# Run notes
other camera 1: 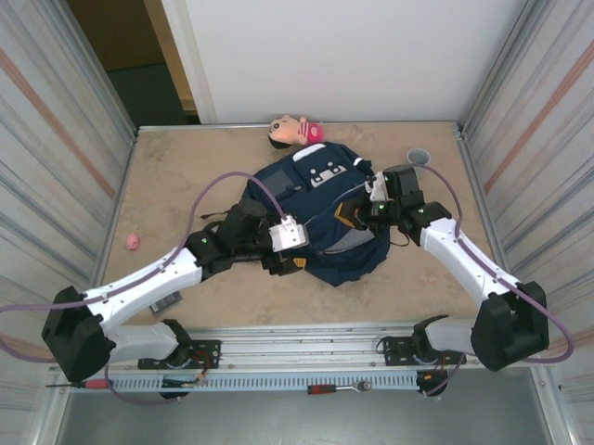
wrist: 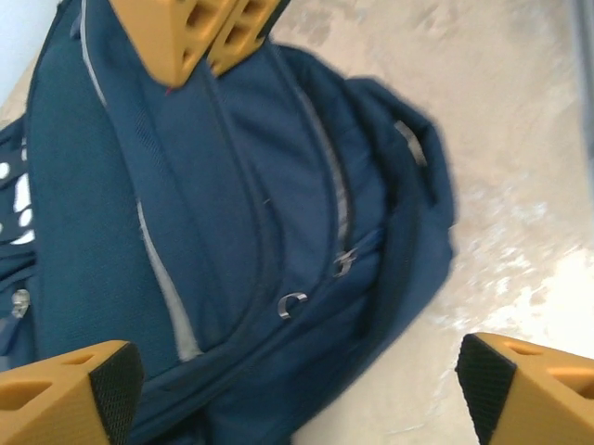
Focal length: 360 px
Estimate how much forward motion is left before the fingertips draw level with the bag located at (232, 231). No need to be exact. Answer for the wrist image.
~6 cm

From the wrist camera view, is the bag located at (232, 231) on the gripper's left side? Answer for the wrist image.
yes

